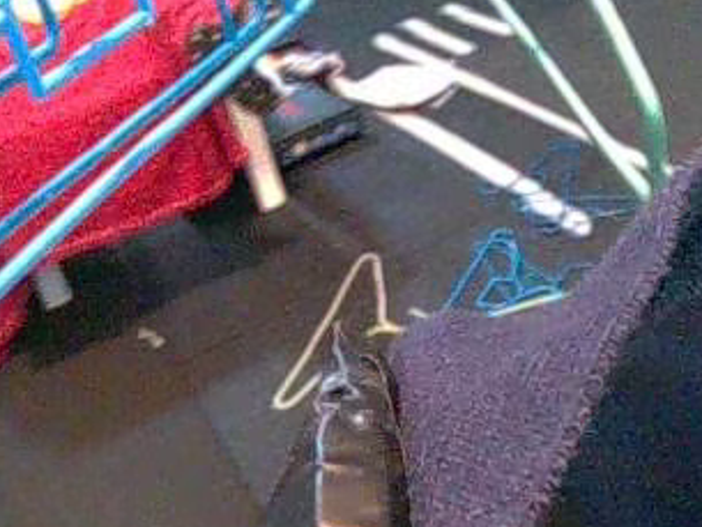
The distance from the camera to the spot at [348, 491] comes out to 73 mm.
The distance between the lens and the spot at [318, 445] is 80 mm.
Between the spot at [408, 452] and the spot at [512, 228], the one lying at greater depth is the spot at [512, 228].
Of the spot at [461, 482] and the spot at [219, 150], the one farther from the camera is the spot at [219, 150].
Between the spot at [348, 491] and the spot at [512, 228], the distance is 1523 mm.
